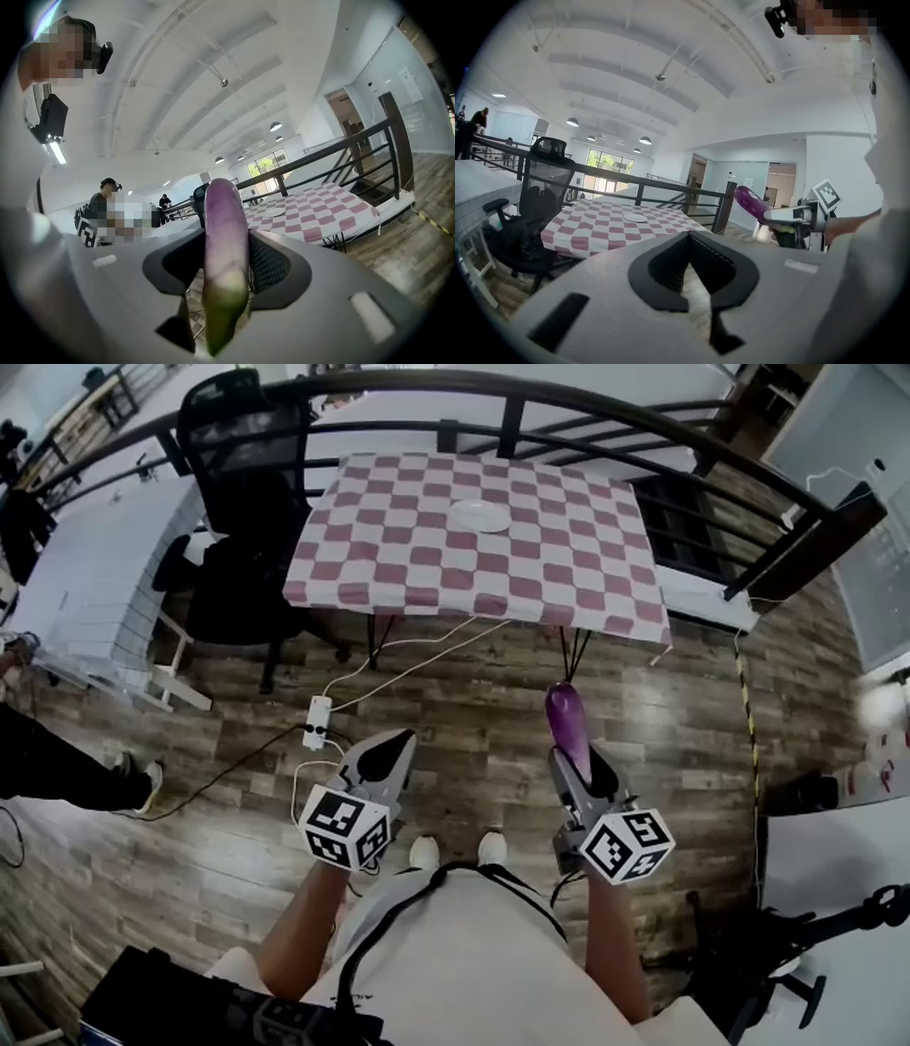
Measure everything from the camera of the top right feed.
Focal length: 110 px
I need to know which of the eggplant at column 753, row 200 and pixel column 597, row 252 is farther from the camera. pixel column 597, row 252
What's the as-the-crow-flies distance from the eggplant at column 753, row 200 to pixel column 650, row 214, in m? 0.87
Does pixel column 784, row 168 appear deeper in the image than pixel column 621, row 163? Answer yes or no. No.
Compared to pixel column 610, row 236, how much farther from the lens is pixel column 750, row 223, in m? 2.84
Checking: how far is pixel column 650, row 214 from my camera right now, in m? 0.91
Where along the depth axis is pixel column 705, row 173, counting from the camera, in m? 5.01
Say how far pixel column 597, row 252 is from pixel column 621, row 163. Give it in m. 6.60
